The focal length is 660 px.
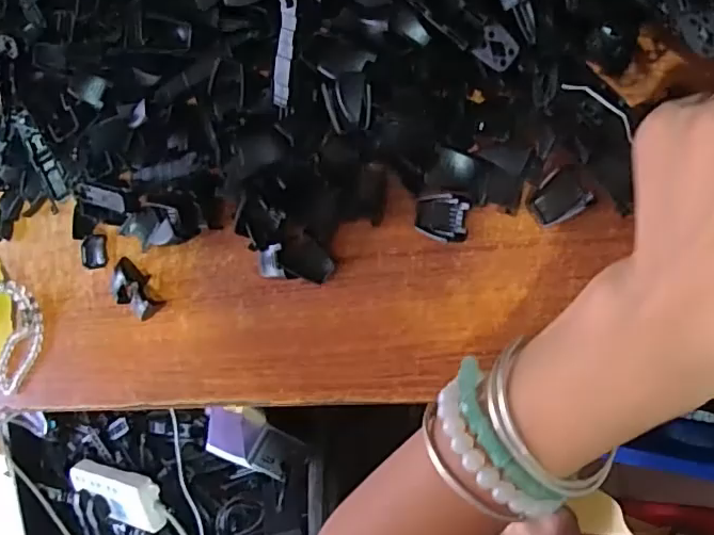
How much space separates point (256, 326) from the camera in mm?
316

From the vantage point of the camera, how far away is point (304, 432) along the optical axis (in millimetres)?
635

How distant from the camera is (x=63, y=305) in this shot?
15.09 inches

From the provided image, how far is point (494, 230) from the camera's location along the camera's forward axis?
0.260m

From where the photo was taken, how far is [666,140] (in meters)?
0.166

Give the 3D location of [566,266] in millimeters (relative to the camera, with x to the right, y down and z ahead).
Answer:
(81, -1, 248)

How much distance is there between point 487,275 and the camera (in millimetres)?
263

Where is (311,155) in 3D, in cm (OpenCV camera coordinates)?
(-2.1, -4.9, 28.6)

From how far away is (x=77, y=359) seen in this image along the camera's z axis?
0.381 metres

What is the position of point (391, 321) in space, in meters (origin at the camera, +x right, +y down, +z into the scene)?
(0.015, 0.023, 0.282)

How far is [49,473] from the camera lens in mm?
939

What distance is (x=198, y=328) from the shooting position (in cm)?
33.3
